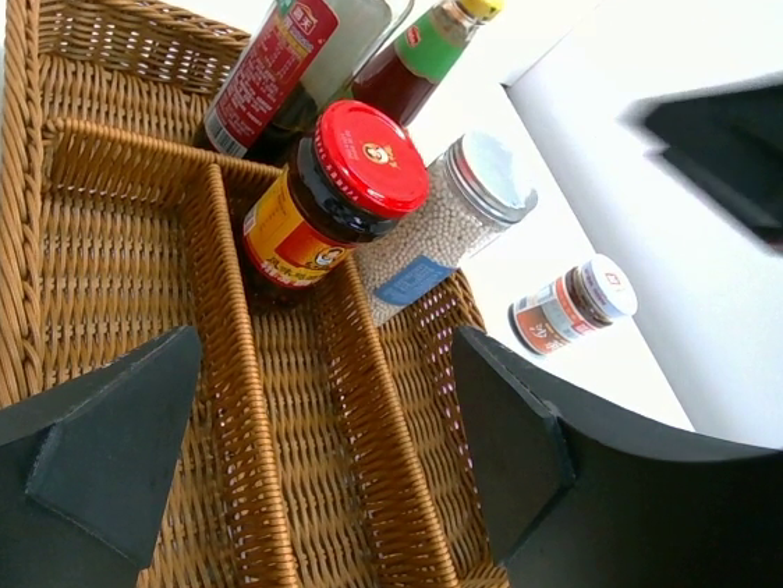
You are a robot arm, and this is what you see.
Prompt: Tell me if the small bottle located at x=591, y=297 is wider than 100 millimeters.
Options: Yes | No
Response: No

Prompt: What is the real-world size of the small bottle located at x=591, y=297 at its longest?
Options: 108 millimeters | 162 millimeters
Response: 108 millimeters

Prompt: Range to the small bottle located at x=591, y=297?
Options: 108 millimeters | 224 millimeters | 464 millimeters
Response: 464 millimeters

